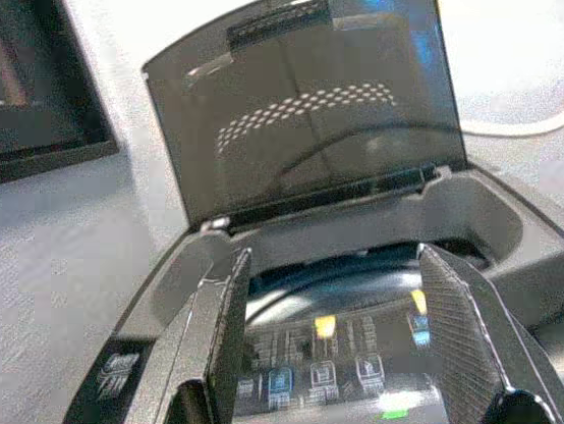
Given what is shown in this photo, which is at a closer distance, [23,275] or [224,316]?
[224,316]

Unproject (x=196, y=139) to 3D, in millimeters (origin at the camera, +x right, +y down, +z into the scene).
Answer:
(-131, -112, 639)

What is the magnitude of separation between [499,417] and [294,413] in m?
0.223

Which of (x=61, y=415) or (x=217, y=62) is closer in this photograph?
(x=61, y=415)

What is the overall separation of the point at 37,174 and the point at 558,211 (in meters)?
0.648

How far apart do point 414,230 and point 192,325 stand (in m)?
0.538

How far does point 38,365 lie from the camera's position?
51.9 centimetres

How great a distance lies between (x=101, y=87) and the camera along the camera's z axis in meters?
0.736

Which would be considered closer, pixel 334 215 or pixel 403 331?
pixel 403 331

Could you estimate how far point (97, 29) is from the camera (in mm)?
746

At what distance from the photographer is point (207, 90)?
2.026ft

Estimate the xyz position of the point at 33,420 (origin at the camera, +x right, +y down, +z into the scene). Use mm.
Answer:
(-297, 248, 494)

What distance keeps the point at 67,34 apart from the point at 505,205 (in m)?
0.701

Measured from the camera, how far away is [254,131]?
62.5 cm

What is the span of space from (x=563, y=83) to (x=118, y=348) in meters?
0.756

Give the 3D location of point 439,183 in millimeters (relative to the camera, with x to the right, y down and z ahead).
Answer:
(210, -37, 550)

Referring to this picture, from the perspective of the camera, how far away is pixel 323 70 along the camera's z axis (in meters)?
0.585

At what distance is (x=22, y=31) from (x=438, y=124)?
2.103ft

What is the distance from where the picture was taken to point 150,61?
63.0cm

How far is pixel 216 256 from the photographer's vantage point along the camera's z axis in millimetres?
623

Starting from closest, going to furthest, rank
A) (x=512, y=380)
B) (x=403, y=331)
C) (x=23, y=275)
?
1. (x=512, y=380)
2. (x=403, y=331)
3. (x=23, y=275)

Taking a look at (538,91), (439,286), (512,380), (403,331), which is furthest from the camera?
(538,91)

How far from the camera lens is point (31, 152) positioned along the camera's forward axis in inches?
23.45
